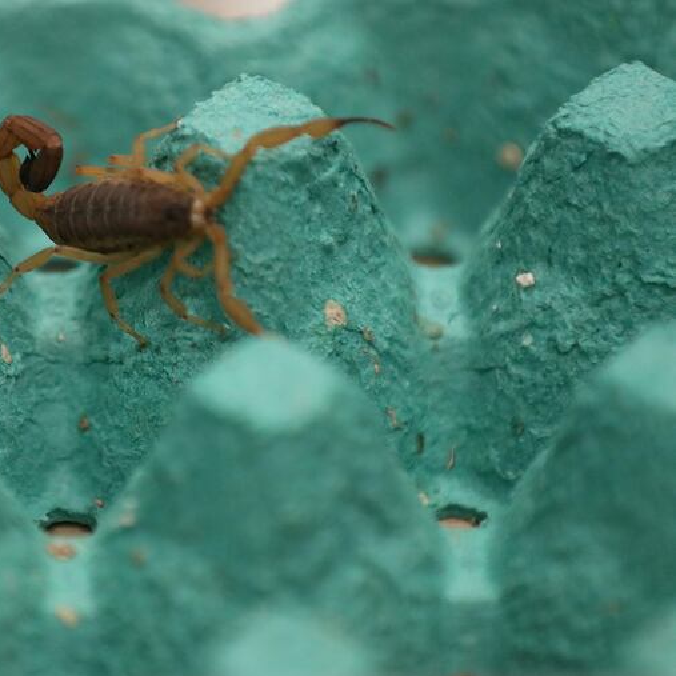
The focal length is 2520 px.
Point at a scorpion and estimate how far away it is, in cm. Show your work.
Position in the image: (134, 211)
Edge pixels: (6, 195), (390, 127)
Apparent span = √((390 - 6)² + (195 - 127)²) = 390 px
Actual span ≈ 4.3 cm
Depth = focal length · actual span / apparent span = 2520 · 4.3 / 390 = 27.8 cm
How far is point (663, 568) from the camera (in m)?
0.24
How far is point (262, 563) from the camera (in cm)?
23.9
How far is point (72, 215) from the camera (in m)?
0.28
